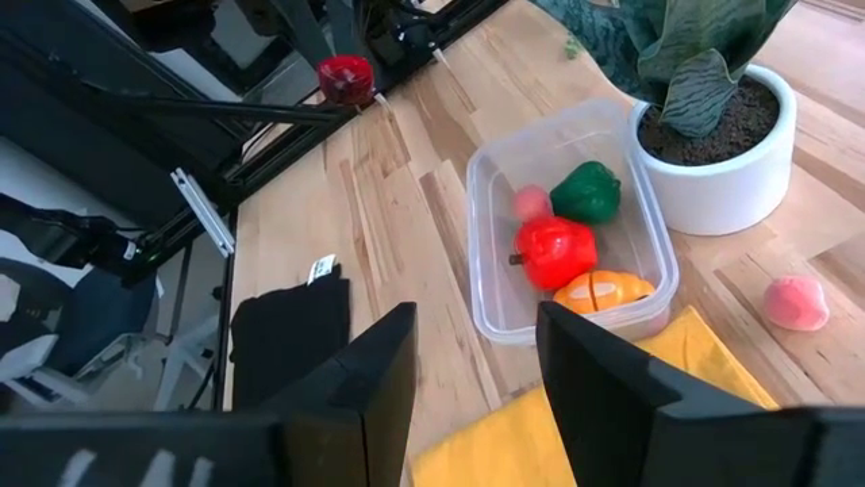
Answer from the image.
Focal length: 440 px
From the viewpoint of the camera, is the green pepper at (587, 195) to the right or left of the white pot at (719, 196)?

left

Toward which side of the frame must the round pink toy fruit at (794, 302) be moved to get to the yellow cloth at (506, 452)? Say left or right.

left

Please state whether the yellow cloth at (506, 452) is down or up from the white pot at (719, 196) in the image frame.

down

